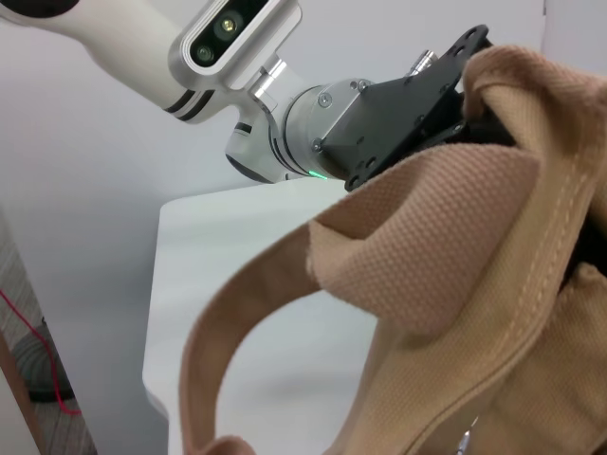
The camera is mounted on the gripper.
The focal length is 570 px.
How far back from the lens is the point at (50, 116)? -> 72cm.
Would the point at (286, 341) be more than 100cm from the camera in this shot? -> No.
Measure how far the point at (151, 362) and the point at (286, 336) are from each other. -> 12cm.
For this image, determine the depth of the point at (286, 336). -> 53cm.
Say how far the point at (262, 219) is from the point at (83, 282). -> 30cm.
